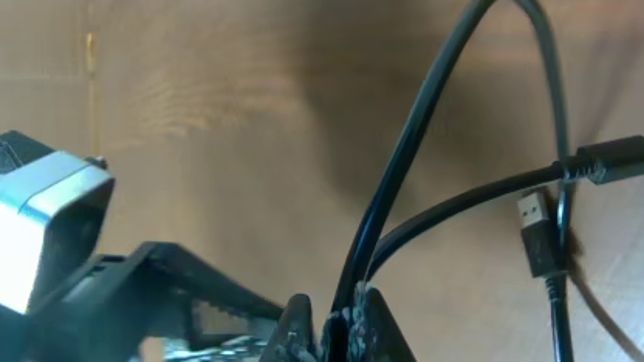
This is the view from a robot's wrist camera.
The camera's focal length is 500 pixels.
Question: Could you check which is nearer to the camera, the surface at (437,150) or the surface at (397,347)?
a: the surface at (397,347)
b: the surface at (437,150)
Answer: a

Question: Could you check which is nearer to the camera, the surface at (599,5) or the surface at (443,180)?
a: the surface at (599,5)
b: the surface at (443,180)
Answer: a

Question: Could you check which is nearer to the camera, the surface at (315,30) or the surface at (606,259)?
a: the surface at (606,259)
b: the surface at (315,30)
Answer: a

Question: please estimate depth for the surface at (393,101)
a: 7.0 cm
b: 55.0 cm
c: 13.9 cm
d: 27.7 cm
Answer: d

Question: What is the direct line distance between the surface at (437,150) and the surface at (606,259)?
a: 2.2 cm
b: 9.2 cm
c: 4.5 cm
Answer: b

